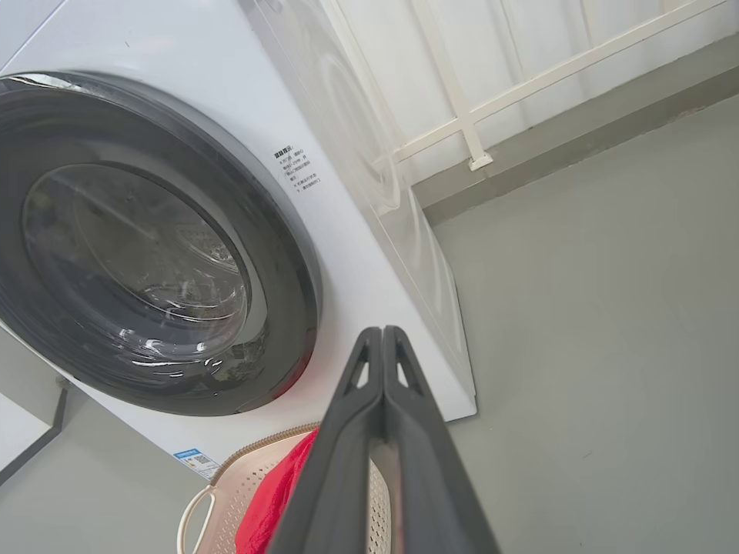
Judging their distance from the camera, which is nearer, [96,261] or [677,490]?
[677,490]

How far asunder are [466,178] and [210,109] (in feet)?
2.536

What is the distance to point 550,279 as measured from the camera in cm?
70.1

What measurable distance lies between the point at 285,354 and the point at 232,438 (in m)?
0.289

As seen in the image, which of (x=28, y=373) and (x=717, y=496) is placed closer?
(x=717, y=496)

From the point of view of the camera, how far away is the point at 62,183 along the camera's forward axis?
0.398 meters

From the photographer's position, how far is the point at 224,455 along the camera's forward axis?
0.673m

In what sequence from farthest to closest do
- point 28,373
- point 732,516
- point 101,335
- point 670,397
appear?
point 28,373 > point 101,335 > point 670,397 > point 732,516

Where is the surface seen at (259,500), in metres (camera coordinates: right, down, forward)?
(-0.139, 0.286, 0.480)

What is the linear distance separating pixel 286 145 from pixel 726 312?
0.590 meters

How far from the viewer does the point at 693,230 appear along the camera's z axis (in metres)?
0.613

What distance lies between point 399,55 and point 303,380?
31.29 inches

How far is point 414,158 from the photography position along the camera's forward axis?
103.7cm

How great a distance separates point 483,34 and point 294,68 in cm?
73.9

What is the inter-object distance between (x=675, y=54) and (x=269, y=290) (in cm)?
117.2

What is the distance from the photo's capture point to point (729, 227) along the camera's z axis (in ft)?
1.904

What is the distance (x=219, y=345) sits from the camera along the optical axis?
0.513 metres

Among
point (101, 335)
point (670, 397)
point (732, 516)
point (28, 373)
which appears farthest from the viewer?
point (28, 373)

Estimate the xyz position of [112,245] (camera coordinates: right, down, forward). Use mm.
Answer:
(-322, -39, 470)

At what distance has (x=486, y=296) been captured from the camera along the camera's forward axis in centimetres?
74.5

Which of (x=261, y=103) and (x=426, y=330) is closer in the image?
(x=261, y=103)

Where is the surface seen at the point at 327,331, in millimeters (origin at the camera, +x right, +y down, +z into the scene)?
(-52, 69, 479)

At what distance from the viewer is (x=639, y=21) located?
33.93 inches
